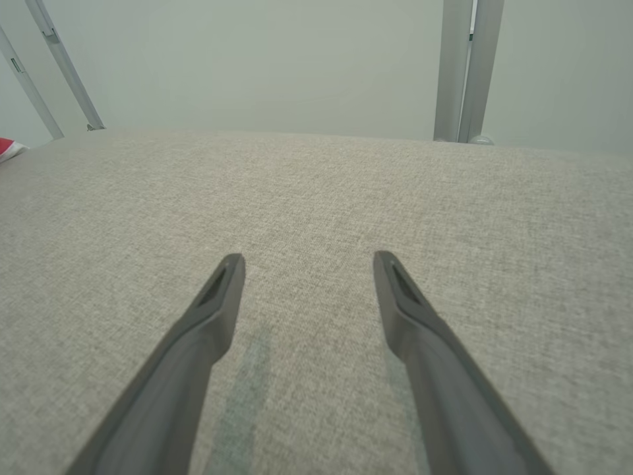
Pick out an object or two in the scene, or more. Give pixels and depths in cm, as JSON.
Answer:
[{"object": "upright post", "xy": [462, 65], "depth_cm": 46.7}]

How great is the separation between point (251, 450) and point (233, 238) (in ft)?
0.34

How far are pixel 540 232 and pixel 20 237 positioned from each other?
1.004 feet

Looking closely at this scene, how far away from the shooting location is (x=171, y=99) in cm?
76.2

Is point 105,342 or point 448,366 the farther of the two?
point 105,342

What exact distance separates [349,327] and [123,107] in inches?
39.60

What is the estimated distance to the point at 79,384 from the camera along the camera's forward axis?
0.373 feet

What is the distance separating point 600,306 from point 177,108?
0.86 meters

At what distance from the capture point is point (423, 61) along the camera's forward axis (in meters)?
0.48

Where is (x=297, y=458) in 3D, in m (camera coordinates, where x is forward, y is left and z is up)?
(0.088, 0.005, -0.060)

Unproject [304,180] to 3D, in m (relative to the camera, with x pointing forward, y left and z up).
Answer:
(0.215, 0.008, 0.037)

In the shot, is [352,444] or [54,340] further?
[54,340]

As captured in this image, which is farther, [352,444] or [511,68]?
[511,68]

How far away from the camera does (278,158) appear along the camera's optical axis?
255mm

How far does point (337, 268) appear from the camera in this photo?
0.14 m

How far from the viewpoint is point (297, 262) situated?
0.15 m

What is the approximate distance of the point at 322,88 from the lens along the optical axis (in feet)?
1.88

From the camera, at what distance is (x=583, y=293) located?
0.390 feet
